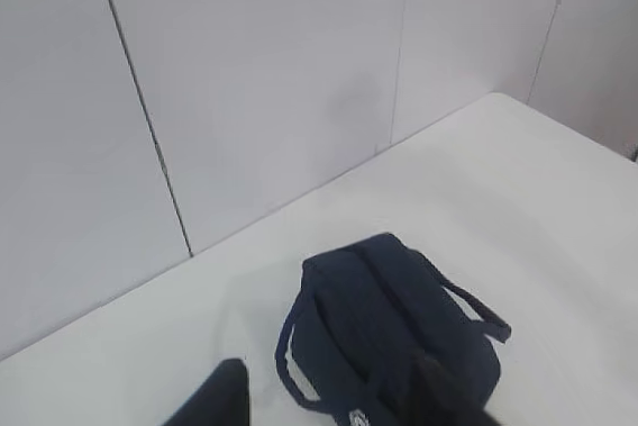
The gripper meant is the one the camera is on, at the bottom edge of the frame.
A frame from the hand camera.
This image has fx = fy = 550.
[request] What's the horizontal offset of the bag located at 394,302 from the tool tip in this view?
[reply] Maybe 69 millimetres right.
[request] How far in front of the end effector tip, along its axis, is the bag located at 394,302?
[reply] Approx. 375 millimetres.
